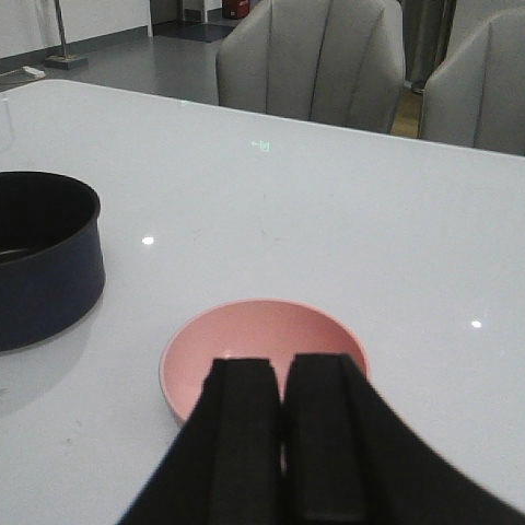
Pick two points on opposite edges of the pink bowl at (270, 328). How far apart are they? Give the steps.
Actual size ≈ 13.3 cm
Opposite edges: (160, 373), (343, 327)
Size in pixels = sqrt((343 - 160)^2 + (373 - 327)^2) = 189 px
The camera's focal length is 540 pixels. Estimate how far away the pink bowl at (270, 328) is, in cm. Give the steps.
Distance = focal length * actual size / size in pixels = 540 * 13.3 / 189 = 38.0 cm
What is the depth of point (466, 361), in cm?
43.8
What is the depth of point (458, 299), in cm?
50.9
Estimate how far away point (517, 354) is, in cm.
44.6
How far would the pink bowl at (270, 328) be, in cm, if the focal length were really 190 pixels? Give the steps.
Distance = focal length * actual size / size in pixels = 190 * 13.3 / 189 = 13.4 cm
